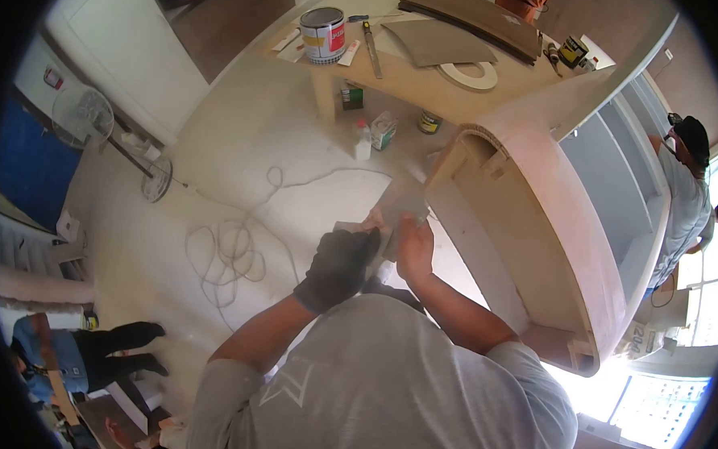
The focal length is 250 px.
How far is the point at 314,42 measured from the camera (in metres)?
0.690

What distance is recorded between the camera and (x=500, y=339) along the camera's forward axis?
1.128 ft

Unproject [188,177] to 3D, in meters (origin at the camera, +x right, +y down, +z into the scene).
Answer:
(-1.259, -0.343, 1.486)

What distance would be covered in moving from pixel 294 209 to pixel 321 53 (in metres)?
0.943

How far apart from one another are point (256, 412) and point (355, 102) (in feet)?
5.396

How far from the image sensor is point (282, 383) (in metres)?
0.231

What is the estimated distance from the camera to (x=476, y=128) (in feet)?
1.118

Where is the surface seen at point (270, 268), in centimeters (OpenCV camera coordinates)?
(-53.0, 26.4, 139.7)

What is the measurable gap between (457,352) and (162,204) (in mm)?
2076

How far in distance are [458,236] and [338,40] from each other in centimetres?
78.5

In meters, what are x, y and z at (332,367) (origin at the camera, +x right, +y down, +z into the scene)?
(-0.032, 0.171, 0.259)

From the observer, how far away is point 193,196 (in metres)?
1.476

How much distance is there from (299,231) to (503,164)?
4.174 ft

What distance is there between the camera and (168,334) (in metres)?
1.244

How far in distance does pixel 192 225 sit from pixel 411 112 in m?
1.669

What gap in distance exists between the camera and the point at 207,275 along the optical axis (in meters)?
1.375

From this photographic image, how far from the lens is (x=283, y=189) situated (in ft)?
4.890

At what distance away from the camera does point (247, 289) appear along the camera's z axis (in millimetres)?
1363
